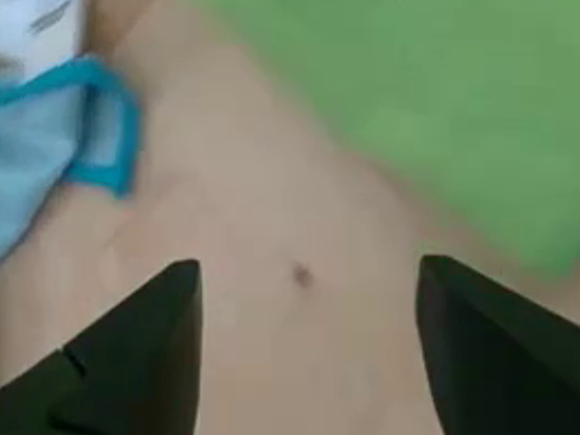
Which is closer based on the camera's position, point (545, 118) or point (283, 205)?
point (545, 118)

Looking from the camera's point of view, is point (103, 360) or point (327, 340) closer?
point (103, 360)

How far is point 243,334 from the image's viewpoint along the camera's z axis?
0.212 metres

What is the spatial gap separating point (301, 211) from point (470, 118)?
0.170ft

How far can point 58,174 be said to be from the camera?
0.227 m

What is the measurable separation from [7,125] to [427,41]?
5.46 inches

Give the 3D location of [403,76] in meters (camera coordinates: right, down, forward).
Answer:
(0.029, -0.036, 0.185)

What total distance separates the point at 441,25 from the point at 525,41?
2.1cm

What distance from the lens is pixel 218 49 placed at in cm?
20.5

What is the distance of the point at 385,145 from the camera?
18.9 centimetres

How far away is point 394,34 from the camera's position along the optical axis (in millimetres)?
184

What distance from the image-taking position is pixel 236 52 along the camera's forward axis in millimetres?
203

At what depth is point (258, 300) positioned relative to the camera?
0.209 m

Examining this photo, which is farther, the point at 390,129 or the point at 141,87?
the point at 141,87

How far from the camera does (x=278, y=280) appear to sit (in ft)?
0.674

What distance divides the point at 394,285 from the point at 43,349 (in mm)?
127

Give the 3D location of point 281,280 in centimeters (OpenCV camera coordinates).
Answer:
(-0.3, 1.8, 20.5)

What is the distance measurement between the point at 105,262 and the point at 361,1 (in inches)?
4.50

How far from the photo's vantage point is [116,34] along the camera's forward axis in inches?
8.61

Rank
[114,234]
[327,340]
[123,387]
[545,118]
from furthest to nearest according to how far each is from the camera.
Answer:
[114,234], [327,340], [545,118], [123,387]

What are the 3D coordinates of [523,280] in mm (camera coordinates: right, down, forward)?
(56, 15, 179)

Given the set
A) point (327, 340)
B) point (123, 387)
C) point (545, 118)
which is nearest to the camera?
point (123, 387)

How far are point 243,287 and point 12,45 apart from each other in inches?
4.34
